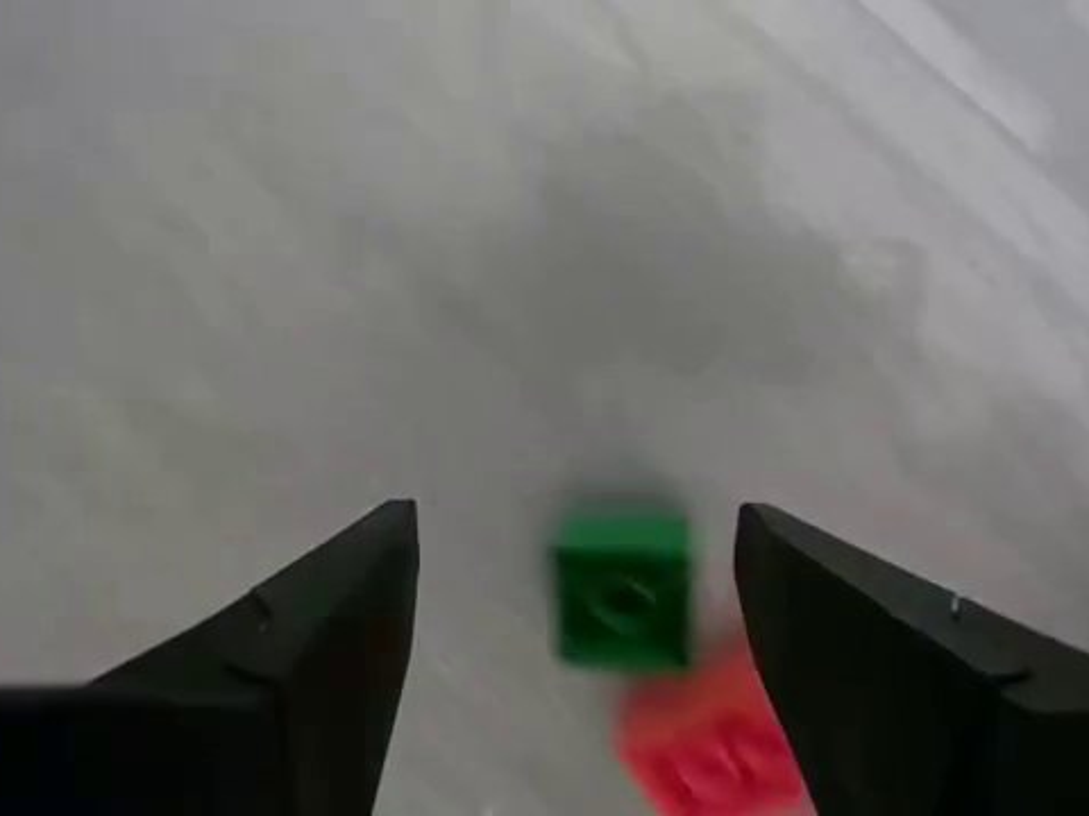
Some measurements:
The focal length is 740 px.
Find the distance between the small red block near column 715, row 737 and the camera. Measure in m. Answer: 0.175 metres
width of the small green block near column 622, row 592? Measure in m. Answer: 0.031 metres
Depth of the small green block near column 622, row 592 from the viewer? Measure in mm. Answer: 166 millimetres
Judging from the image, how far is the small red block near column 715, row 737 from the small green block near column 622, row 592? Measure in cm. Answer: 4.5 centimetres
